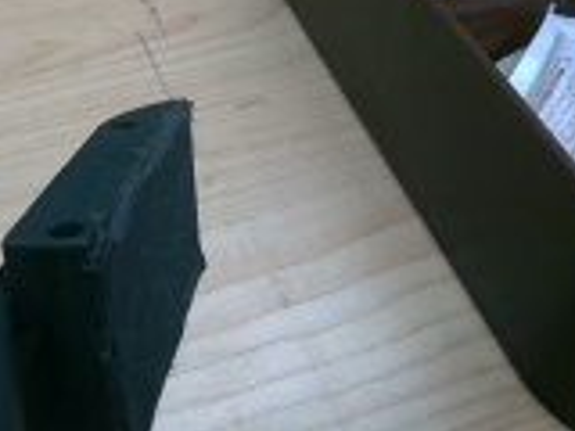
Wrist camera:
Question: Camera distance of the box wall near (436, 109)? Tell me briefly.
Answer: Looks like 7.5 inches.

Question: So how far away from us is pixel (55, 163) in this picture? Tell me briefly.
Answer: Approximately 8.9 inches.

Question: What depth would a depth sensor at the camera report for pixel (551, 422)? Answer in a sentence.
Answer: It's about 7.0 inches away.

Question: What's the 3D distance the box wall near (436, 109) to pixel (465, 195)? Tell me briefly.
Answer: 0.9 inches or so.

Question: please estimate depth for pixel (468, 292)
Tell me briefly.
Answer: 7.8 inches from the camera.

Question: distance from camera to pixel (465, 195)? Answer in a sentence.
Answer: It's roughly 7.4 inches from the lens.

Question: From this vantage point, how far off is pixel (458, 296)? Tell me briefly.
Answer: Depth: 7.9 inches.

